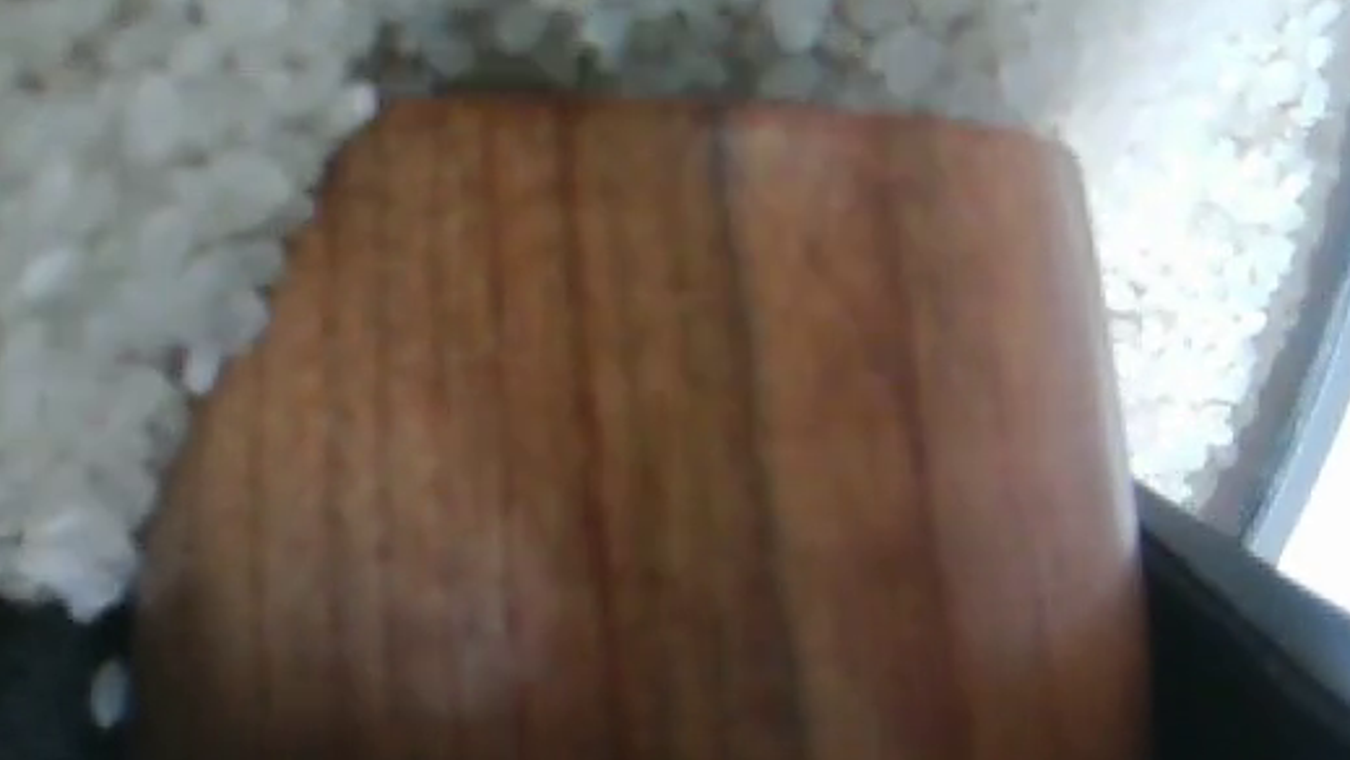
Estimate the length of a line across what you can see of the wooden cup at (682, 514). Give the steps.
Physical size ≈ 6.8 cm
Edge pixels: (157, 514), (1135, 514)
Size in pixels = 1135 - 157 = 978 px
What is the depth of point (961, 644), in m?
0.08
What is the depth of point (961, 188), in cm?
8.6
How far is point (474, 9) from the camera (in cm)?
9.1
